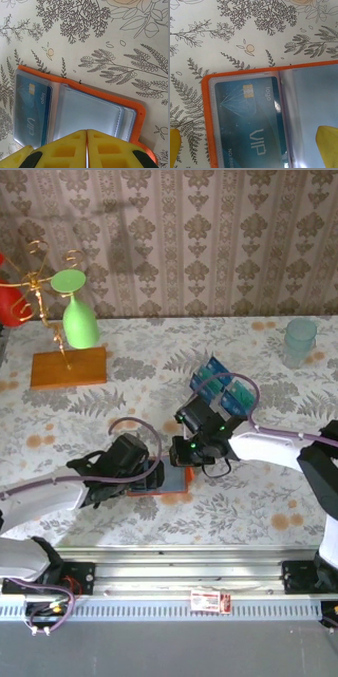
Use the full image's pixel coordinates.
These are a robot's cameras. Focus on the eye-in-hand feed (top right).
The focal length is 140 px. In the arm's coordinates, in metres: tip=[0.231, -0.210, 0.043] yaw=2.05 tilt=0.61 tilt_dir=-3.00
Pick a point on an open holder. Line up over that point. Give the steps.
Open holder: pixel (317, 98)
Going straight down, the gripper lands at: (242, 128)
Offset right in the image ≈ 0.071 m
Offset up in the image ≈ 0.023 m
Image right, in the arm's axes = (cos(yaw), sin(yaw)) = (cos(2.05), sin(2.05)) = (-0.461, 0.887)
Image up, in the arm's axes = (-sin(yaw), cos(yaw)) = (-0.887, -0.461)
Move = offset right × image right + offset up × image up = 0.071 × (-0.461, 0.887) + 0.023 × (-0.887, -0.461) = (-0.053, 0.052) m
Target = tip + move = (0.231, -0.210) + (-0.053, 0.052) = (0.178, -0.158) m
Length of the move = √((-0.053)² + 0.052²) = 0.074 m
Lined up before the move (within 0.02 m)? 0.074 ≥ 0.02, so no
